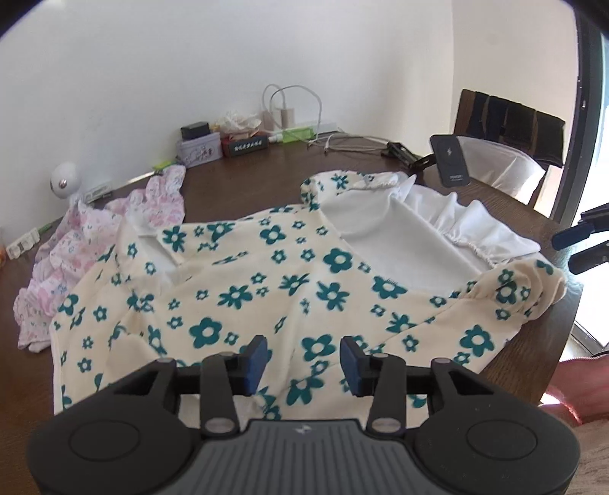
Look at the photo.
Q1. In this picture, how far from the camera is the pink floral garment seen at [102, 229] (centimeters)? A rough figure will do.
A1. about 29cm

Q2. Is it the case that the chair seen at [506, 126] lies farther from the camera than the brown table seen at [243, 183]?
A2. yes

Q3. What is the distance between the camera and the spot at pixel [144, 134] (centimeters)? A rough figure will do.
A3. about 55cm

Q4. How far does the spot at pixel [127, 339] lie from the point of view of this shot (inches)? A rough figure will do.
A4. about 7in

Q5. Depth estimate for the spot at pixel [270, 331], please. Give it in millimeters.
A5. about 222mm

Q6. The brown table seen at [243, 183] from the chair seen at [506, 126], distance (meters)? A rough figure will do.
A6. about 0.84m

